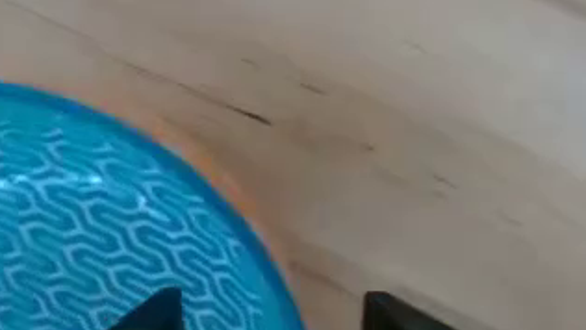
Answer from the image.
Seen from the camera, the surface at (58, 36) lies at a depth of 14 cm.
In this image, the depth of the surface at (516, 104) is roughly 15 cm.
Seen from the camera, the surface at (108, 13) lies at a depth of 14 cm.
Seen from the camera, the surface at (458, 25) lies at a depth of 14 cm.
From the viewpoint of this photo, the surface at (353, 13) is 14 cm away.
The surface at (219, 38) is at a depth of 14 cm.
The range from the camera to the surface at (416, 217) is 15 cm.
The Euclidean distance from the surface at (416, 217) to the surface at (458, 25) measures 4 cm.
